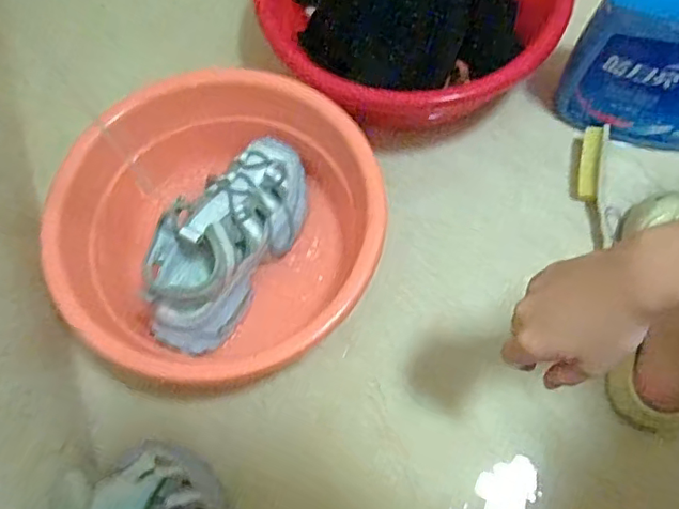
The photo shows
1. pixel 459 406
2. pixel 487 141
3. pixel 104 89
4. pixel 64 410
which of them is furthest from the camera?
pixel 104 89

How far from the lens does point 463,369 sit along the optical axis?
694 millimetres

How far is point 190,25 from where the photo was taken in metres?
0.912

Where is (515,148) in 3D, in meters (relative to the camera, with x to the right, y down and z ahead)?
(0.216, -0.130, 0.763)

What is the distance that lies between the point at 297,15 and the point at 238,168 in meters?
0.238

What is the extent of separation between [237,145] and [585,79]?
1.315 ft

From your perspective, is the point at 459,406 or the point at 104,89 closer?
the point at 459,406

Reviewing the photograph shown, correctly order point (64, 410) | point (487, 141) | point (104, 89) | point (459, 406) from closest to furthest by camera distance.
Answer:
point (64, 410) → point (459, 406) → point (487, 141) → point (104, 89)

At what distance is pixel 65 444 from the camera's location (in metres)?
0.575

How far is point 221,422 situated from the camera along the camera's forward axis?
67.0 cm

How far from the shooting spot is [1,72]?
2.669 feet

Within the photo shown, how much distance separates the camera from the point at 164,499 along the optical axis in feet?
1.852

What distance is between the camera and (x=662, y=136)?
2.358ft

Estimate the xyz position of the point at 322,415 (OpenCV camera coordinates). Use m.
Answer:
(-0.019, 0.176, 0.681)

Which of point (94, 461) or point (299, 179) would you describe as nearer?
point (94, 461)

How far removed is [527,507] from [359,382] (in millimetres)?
214

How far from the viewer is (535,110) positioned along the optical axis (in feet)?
2.535

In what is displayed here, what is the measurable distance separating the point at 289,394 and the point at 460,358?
0.638 ft

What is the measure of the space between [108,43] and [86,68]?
0.047 m

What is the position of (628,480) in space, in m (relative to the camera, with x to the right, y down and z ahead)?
(0.291, 0.228, 0.627)

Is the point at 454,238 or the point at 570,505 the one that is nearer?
the point at 570,505

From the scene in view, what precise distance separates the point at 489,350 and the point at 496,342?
0.039ft

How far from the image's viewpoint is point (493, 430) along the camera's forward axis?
671 mm
